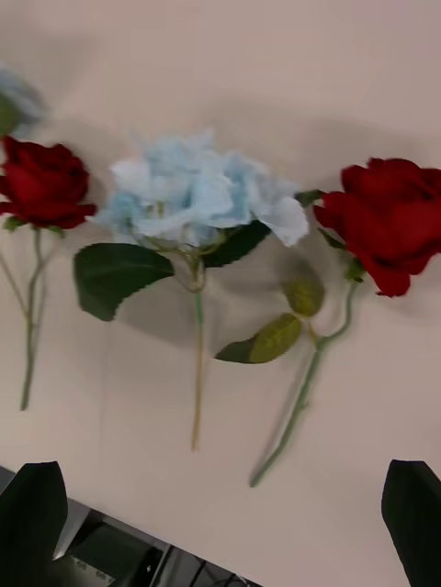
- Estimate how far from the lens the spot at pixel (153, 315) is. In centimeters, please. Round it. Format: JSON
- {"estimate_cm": 35}
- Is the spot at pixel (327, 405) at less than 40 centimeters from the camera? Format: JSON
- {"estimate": true}
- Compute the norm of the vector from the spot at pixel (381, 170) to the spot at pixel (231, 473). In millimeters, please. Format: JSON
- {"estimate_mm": 303}
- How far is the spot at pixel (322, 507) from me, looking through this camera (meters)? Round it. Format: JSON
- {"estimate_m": 0.33}
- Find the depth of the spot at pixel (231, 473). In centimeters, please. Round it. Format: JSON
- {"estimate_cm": 36}
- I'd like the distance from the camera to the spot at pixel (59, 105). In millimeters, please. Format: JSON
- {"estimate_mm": 343}
